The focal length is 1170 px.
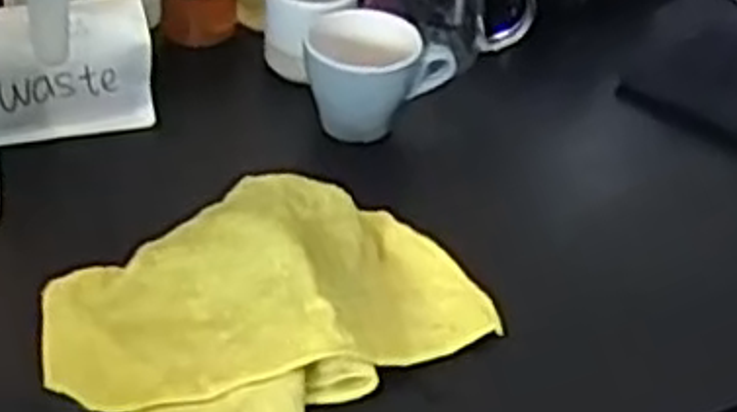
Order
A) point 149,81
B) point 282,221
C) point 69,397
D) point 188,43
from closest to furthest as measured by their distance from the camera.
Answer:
point 69,397, point 282,221, point 149,81, point 188,43

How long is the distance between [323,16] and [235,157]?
121mm

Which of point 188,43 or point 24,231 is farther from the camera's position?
point 188,43

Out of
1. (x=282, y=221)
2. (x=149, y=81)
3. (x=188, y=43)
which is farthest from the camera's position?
(x=188, y=43)

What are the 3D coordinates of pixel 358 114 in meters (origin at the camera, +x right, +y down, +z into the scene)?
(-0.007, -0.064, 0.817)

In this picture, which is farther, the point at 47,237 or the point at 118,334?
the point at 47,237

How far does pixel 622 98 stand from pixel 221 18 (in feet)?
1.040

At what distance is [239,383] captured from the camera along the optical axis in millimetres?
626

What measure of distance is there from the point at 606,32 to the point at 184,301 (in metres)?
0.497

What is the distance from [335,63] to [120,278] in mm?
223

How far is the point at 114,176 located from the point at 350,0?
8.49 inches

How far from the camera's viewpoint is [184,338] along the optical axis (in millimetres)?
654

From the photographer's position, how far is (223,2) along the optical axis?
0.889 meters

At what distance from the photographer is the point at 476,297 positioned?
2.313 ft

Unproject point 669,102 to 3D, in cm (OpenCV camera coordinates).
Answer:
(23.6, -8.1, 92.3)

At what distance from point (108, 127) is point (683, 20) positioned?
0.522 meters

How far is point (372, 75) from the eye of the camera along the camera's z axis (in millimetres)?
792

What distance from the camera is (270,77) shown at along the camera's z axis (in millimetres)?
881

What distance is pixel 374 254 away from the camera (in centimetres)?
71.8

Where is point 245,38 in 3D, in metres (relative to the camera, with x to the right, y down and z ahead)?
(-0.096, -0.131, 0.908)

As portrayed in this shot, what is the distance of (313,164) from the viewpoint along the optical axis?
0.868 meters

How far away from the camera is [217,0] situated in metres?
0.883

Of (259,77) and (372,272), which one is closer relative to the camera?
(372,272)
